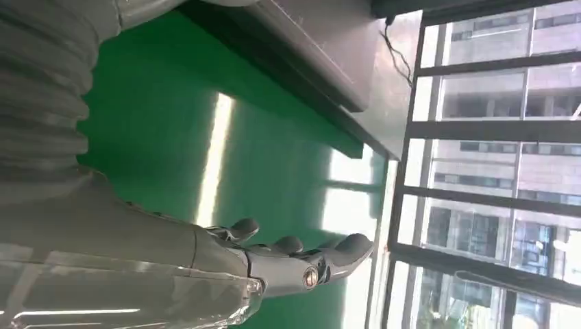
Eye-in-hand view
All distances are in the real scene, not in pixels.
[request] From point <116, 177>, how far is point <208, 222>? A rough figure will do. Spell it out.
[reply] Twelve centimetres.
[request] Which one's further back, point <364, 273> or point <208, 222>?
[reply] Point <364, 273>.
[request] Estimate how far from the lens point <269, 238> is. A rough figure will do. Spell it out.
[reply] Forty-four centimetres.
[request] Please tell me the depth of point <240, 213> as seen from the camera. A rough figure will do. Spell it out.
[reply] Thirty-nine centimetres.
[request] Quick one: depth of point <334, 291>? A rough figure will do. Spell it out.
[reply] Sixty-three centimetres.
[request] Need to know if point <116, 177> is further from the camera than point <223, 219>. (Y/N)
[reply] N.
